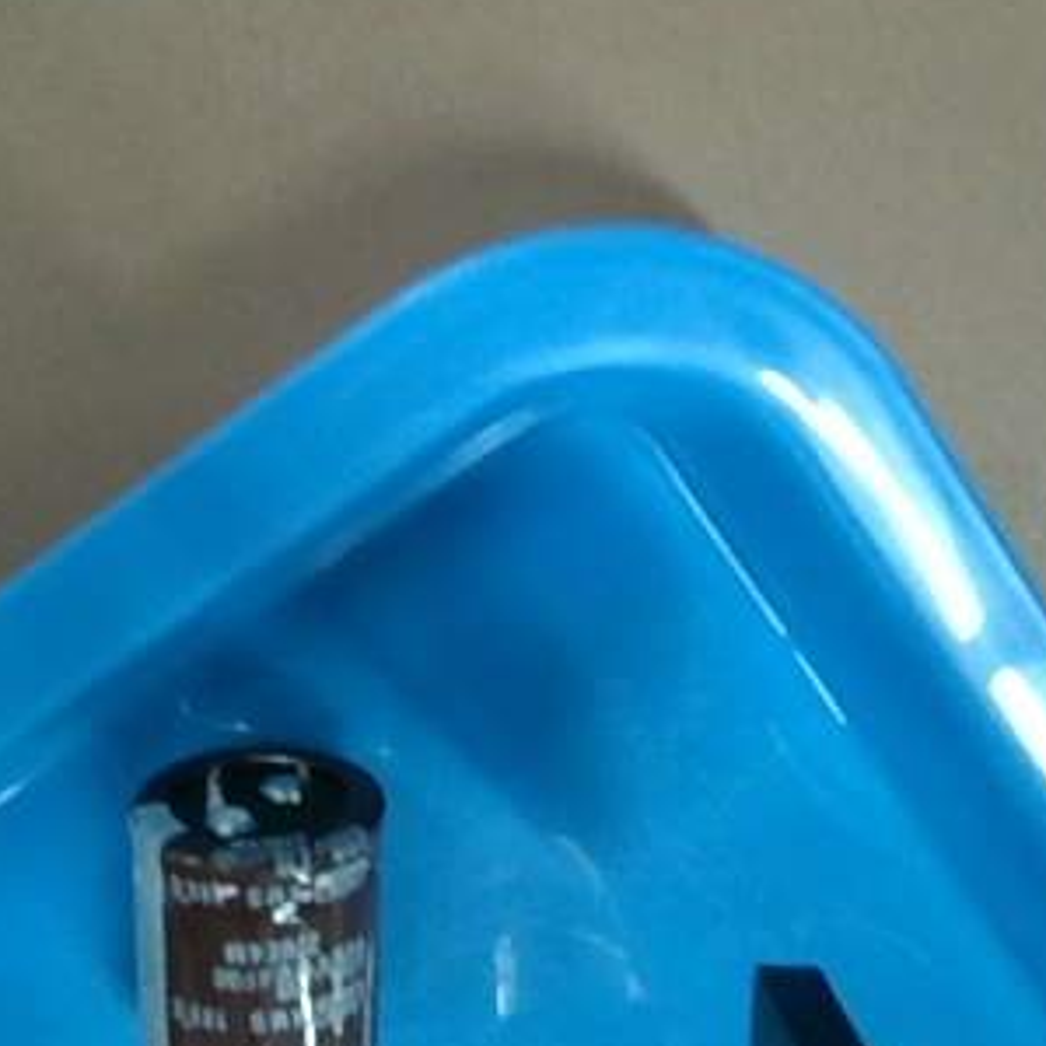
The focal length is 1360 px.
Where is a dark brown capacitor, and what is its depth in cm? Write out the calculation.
Position in the image: (257, 974)
Edge pixels: (141, 972), (376, 972)
Apparent size = 376 - 141 = 235 px
Actual size ≈ 2.7 cm
Distance from the camera = focal length * actual size / apparent size = 1360 * 2.7 / 235 = 15.6 cm
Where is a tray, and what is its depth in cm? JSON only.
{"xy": [708, 306], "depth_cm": 13.1}
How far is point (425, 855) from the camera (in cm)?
18.1
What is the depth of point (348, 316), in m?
0.163
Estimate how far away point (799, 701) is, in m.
0.176
